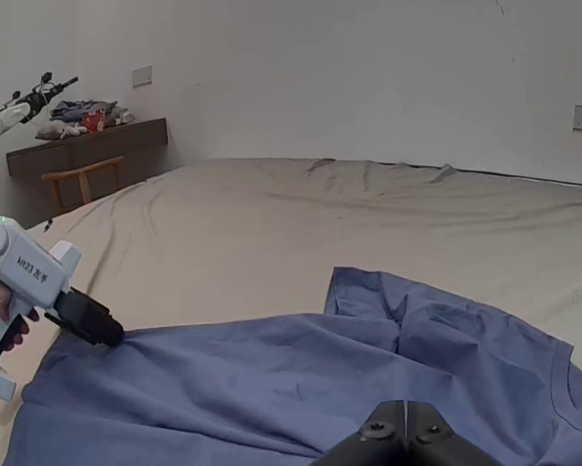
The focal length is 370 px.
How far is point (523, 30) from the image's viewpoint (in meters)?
0.994

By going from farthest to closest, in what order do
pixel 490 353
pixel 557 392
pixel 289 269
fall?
pixel 289 269
pixel 490 353
pixel 557 392

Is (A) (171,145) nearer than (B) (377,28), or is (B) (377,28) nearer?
(B) (377,28)

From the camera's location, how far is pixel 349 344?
0.379 metres

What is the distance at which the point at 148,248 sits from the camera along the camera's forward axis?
782 millimetres

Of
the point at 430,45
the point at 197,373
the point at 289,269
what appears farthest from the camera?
the point at 430,45

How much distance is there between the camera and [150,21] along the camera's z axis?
5.807 ft

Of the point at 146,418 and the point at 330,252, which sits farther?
the point at 330,252

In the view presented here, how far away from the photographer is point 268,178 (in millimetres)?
1288

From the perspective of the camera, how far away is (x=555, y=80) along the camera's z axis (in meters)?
0.991

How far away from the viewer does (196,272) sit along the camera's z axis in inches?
25.51

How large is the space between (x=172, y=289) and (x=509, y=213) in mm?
747

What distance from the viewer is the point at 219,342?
0.433 m

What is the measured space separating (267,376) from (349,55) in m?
1.313

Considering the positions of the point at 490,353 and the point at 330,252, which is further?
the point at 330,252

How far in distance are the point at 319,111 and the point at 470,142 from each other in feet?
2.057

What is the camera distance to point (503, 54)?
41.81 inches

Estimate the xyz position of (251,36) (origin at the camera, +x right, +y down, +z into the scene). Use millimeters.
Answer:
(-226, -862, 1524)

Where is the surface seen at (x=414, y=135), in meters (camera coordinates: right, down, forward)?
(0.458, -0.379, 1.326)

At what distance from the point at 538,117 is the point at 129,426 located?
141.7 centimetres

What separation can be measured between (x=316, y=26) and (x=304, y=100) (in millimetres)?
317

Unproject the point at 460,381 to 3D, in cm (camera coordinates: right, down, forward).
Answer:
(15.9, 14.7, 31.2)

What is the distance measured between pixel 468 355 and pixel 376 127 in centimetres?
120.8
